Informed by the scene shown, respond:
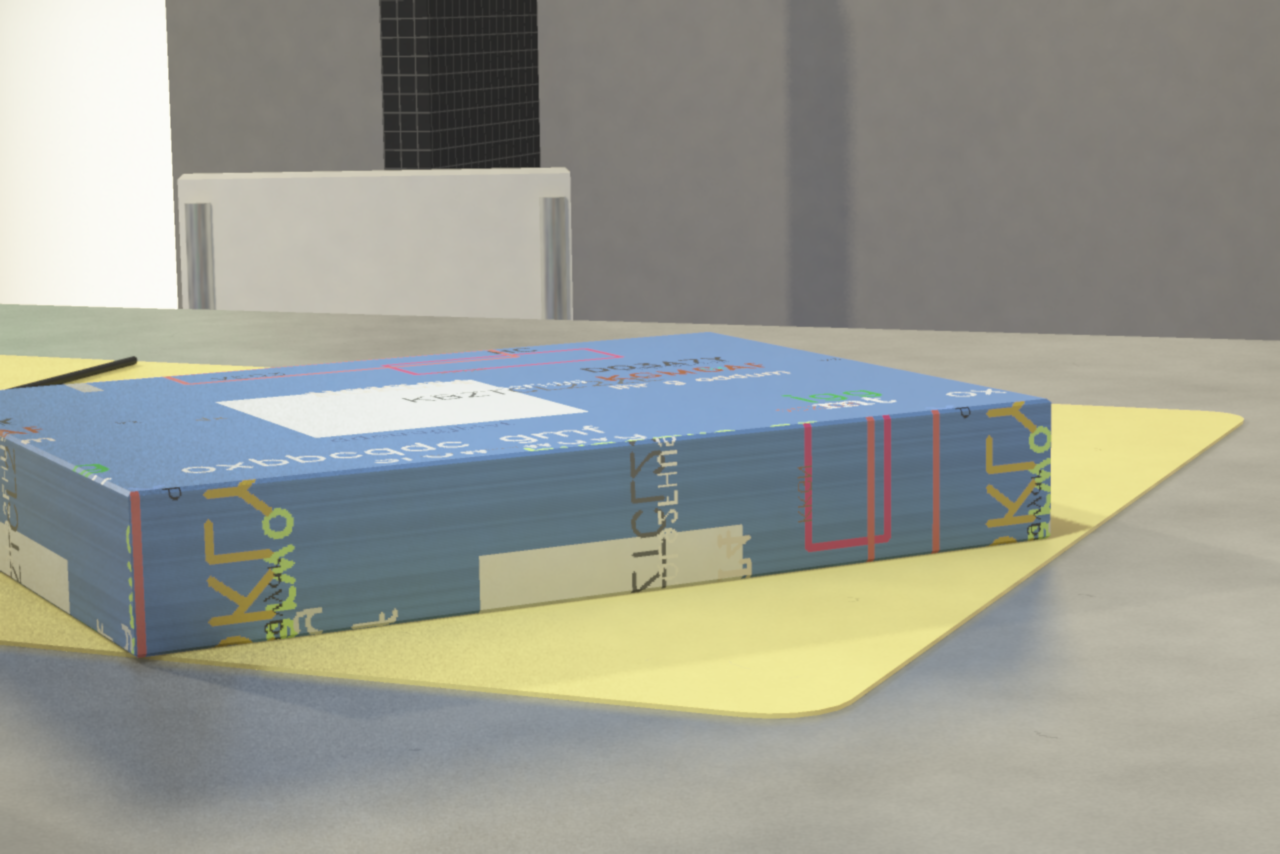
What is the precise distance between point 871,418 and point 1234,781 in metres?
0.176

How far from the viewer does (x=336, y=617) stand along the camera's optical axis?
1.764 ft

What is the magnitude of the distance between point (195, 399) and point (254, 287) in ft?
7.736

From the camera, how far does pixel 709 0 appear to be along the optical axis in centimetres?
520.5

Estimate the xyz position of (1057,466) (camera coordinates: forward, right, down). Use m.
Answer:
(0.714, 0.108, 0.010)

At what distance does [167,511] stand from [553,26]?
16.560 feet

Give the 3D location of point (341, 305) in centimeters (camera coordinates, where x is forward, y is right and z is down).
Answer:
(297.2, -32.2, -13.1)

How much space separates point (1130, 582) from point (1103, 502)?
8.7 centimetres

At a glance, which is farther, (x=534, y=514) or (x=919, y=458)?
(x=919, y=458)

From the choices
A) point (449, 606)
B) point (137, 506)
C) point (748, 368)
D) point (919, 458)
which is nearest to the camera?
point (137, 506)

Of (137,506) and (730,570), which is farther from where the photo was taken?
(730,570)

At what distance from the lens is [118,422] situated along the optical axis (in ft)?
1.970

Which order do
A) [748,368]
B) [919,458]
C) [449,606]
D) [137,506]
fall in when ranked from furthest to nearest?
[748,368]
[919,458]
[449,606]
[137,506]

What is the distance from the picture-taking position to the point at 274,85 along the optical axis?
6122 mm

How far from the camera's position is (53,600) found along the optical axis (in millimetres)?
564

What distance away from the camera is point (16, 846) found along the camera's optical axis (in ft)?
1.338

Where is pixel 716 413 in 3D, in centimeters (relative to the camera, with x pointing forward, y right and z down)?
(60.0, 1.7, -0.3)

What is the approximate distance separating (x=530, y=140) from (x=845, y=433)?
3.377 m

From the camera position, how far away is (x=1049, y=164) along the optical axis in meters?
4.717

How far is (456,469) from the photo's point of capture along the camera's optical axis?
546 mm

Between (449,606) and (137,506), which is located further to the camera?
(449,606)

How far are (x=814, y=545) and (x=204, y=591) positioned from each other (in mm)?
137

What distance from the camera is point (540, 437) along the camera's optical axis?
57.1cm
